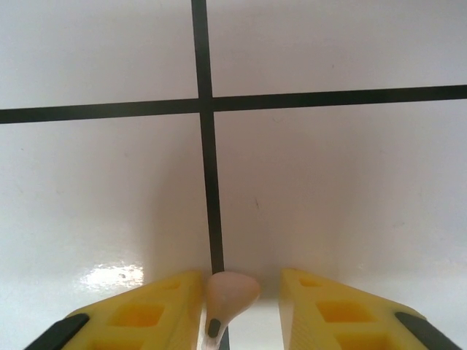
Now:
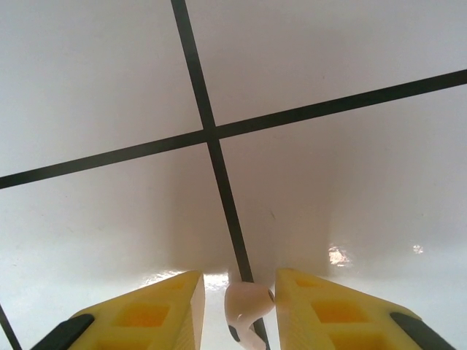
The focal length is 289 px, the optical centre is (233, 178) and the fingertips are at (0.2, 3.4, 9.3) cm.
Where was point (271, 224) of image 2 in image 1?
[254, 214]
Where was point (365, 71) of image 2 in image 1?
[372, 68]
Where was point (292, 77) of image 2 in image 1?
[302, 59]
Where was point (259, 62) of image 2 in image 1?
[271, 35]
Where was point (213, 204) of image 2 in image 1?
[195, 183]
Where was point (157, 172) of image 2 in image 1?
[138, 138]
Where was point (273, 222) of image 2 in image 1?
[257, 211]
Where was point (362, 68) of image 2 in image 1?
[372, 65]
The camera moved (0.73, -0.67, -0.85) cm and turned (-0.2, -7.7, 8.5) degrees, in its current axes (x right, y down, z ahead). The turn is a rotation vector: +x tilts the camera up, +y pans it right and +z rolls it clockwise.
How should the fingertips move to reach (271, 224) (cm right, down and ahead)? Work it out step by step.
In image 1: (254, 214)
Lens distortion: small
Corrected for the turn = (254, 214) rotated by (0.2, 7.7, -8.5) degrees = (299, 207)
Parallax in x = 299 - 271 = 28 px
Pixels from centre = 299 - 233 = 66 px
Depth = (focal length · move right - pixels from centre · move ahead) / parallax = (289 · 0.73 - 66 · (-0.85)) / 28 = (210.97 - (-56.1)) / 28 = 267.07 / 28 = 9.5 cm
Right of the camera = (x - centre x) · depth / focal length = (271 - 233) · 9.5 / 289 = 1.2 cm
Down from the camera = (y - centre y) · depth / focal length = (224 - 178) · 9.5 / 289 = 1.5 cm
Offset = (right, down, depth) - fingertips = (1.2, 1.5, 9.5) - (0.2, 3.4, 9.3) = (1.0, -1.9, 0.2) cm
Between the fingers? maybe
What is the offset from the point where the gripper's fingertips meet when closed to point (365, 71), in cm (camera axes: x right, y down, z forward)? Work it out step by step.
In image 1: (372, 68)
Lens distortion: small
Corrected for the turn = (372, 68) rotated by (0.2, 7.7, -8.5) degrees = (404, 35)
Parallax in x = 404 - 365 = 39 px
Pixels from centre = 404 - 233 = 171 px
Depth = (focal length · move right - pixels from centre · move ahead) / parallax = (289 · 0.73 - 171 · (-0.85)) / 39 = (210.97 - (-145.35)) / 39 = 356.32 / 39 = 9.1 cm
Right of the camera = (x - centre x) · depth / focal length = (365 - 233) · 9.1 / 289 = 4.2 cm
Down from the camera = (y - centre y) · depth / focal length = (71 - 178) · 9.1 / 289 = -3.4 cm
Offset = (right, down, depth) - fingertips = (4.2, -3.4, 9.1) - (0.2, 3.4, 9.3) = (4.0, -6.8, -0.2) cm
Between the fingers? no
